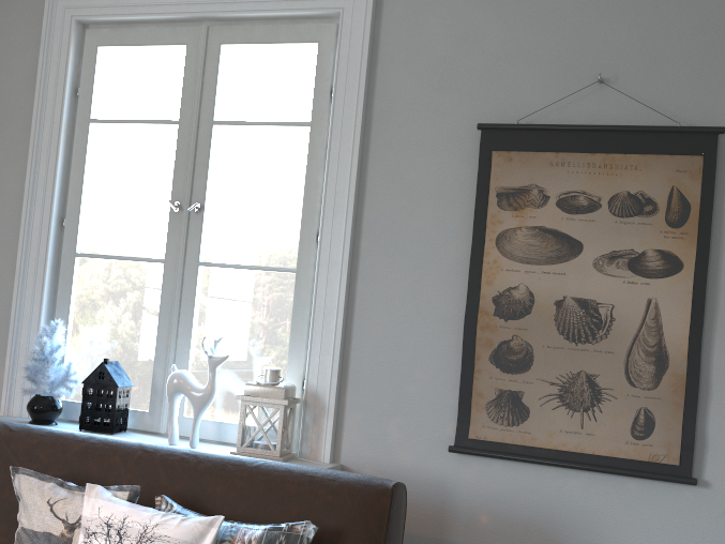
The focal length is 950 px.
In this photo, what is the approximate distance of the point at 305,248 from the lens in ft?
11.7

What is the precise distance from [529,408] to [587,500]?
13.7 inches

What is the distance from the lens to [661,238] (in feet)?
10.2

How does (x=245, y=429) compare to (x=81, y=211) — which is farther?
(x=81, y=211)

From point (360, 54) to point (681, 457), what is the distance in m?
1.77

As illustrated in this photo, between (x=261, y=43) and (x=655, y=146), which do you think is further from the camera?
(x=261, y=43)

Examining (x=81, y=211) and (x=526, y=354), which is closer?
(x=526, y=354)

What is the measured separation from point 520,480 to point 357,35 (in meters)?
1.69

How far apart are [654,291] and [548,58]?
0.88 m

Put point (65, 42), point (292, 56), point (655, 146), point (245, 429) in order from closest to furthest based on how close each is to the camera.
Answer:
1. point (655, 146)
2. point (245, 429)
3. point (292, 56)
4. point (65, 42)

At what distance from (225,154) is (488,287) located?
3.86ft

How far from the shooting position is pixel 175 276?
3.71 meters

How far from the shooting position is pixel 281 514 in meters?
2.78

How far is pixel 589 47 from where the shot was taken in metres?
3.27

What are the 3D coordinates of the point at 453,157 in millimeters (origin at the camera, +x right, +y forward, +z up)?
(320, 3373, 402)

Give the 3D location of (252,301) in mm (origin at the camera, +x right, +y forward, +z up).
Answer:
(-421, 3605, -112)

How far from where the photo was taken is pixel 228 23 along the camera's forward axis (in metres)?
3.76

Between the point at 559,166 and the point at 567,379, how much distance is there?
2.33 feet

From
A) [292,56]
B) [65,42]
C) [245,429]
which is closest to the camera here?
[245,429]

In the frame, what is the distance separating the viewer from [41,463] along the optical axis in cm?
306

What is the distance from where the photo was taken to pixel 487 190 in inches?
129

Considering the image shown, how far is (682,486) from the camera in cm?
305

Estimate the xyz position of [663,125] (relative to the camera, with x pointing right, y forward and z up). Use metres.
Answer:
(0.97, 3.13, 0.47)
